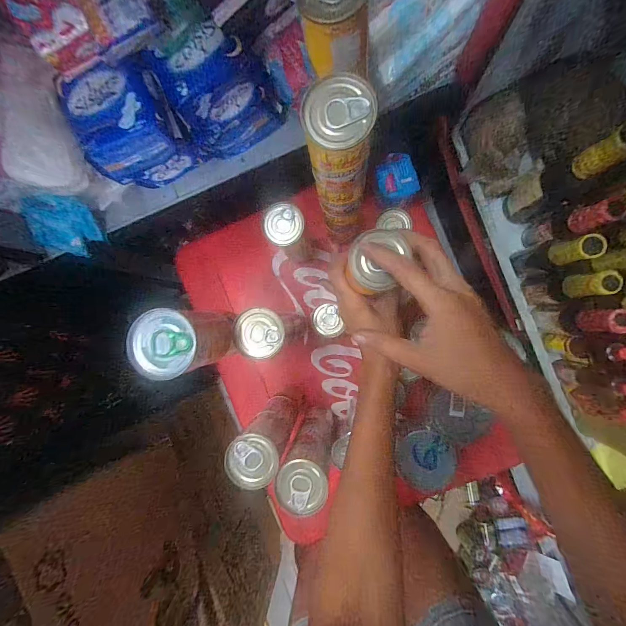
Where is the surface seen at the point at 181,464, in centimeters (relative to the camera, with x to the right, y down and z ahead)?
(-29.4, 33.8, 70.8)

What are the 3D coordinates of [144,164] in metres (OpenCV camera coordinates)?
(-0.211, -0.186, 0.396)

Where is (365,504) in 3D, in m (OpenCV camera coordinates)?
(0.046, 0.167, 0.276)

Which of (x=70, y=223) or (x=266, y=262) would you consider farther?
(x=266, y=262)

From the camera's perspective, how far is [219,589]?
66.7 cm

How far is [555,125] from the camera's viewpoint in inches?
19.75

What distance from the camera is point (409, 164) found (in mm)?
481

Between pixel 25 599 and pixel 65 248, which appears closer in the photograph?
pixel 25 599

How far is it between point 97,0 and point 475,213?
55.5cm

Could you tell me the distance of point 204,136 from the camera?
420 millimetres

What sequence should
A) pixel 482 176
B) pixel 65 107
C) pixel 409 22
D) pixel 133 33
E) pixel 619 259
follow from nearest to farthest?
1. pixel 133 33
2. pixel 409 22
3. pixel 65 107
4. pixel 619 259
5. pixel 482 176

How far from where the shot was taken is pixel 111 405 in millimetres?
559

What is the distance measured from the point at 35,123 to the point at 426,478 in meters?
0.651

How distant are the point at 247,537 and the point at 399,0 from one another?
1028 millimetres

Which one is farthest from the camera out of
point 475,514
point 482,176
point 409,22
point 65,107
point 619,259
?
point 475,514

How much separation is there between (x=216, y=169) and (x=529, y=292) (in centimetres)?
54.1

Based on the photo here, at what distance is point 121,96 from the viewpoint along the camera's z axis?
0.346 metres

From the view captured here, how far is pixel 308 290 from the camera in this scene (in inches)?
22.00

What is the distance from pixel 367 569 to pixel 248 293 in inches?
17.53

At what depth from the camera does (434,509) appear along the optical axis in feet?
3.138

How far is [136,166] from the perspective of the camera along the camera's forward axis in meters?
0.395

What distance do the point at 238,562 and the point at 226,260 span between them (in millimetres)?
704

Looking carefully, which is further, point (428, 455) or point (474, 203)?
point (474, 203)
